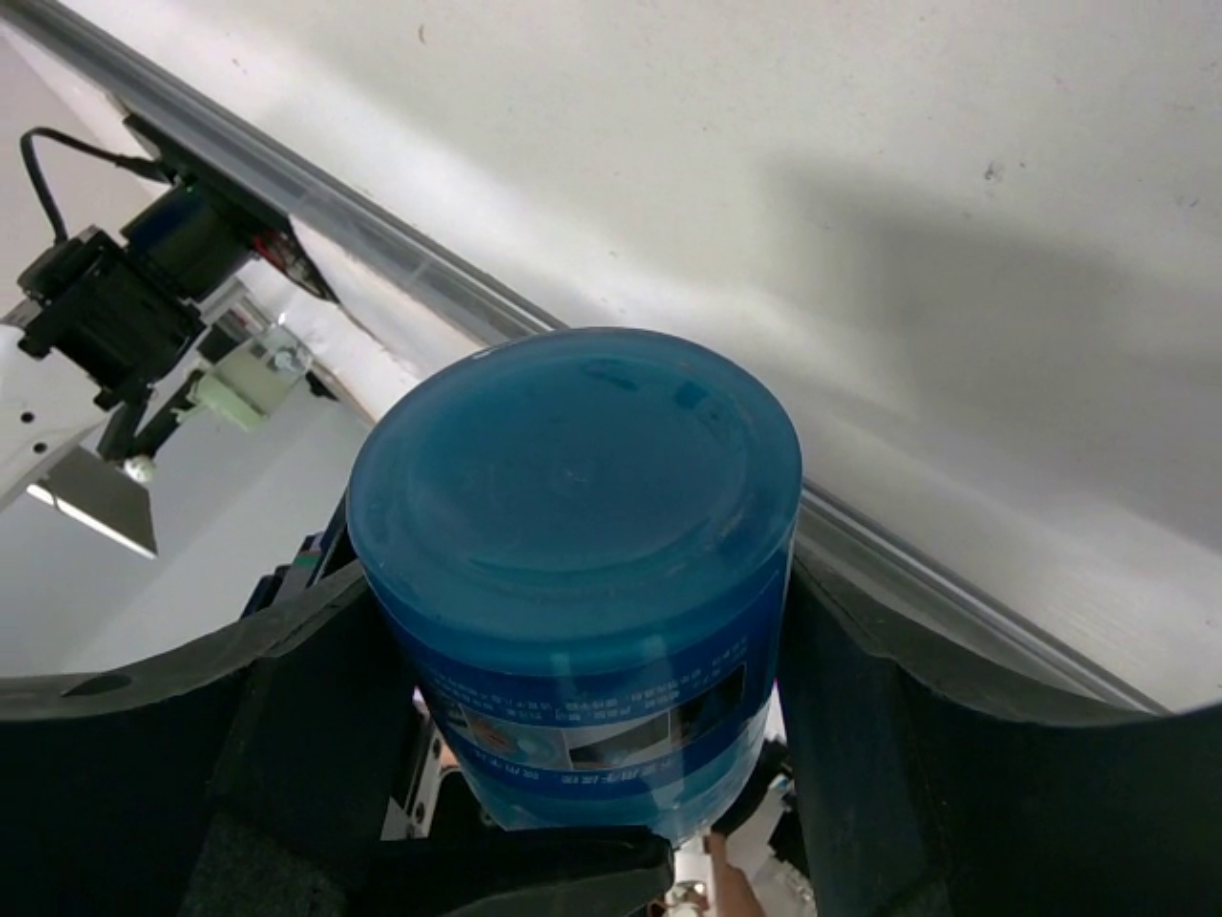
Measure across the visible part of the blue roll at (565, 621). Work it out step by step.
Actual size ≈ 8.0 cm
Endpoints: (551, 823), (586, 331)
Size in pixels = √((586 − 551)² + (823 − 331)²) = 493 px
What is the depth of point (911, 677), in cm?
7.8
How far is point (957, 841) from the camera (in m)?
0.064
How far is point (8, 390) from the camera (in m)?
0.417
